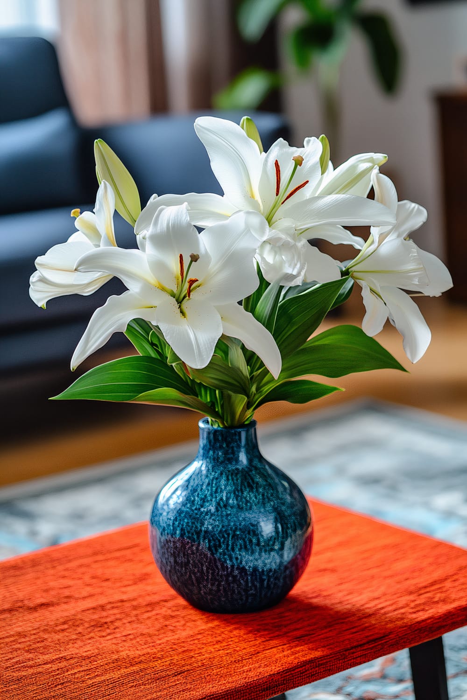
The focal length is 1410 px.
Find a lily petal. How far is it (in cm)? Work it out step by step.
Pixel: (341, 211)
Edge pixels: (279, 210), (392, 214)
Span in the image = sqrt((392 - 279)^2 + (214 - 210)^2) = 113 px
Physical span: about 9.4 cm
Distance from the camera = focal length * physical span / span in the image = 1410 * 9.4 / 113 = 117.3 cm
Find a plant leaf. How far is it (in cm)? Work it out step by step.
Pixel: (125, 380)
Edge pixels: (53, 397), (177, 374)
Span in the image = sqrt((177 - 53)^2 + (397 - 374)^2) = 126 px
Physical span: about 11.0 cm
Distance from the camera = focal length * physical span / span in the image = 1410 * 11.0 / 126 = 123.1 cm
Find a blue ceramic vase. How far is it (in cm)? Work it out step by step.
Pixel: (230, 526)
Edge pixels: (222, 428), (237, 611)
Span in the image = sqrt((237 - 222)^2 + (611 - 428)^2) = 184 px
Physical span: about 16.1 cm
Distance from the camera = focal length * physical span / span in the image = 1410 * 16.1 / 184 = 123.4 cm
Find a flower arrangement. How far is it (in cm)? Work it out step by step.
Pixel: (244, 271)
Edge pixels: (37, 302), (440, 260)
Span in the image = sqrt((440 - 37)^2 + (302 - 260)^2) = 405 px
Physical span: about 34.4 cm
Distance from the camera = focal length * physical span / span in the image = 1410 * 34.4 / 405 = 119.8 cm
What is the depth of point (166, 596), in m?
1.299
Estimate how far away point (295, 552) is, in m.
1.248
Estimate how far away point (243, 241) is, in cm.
115.1
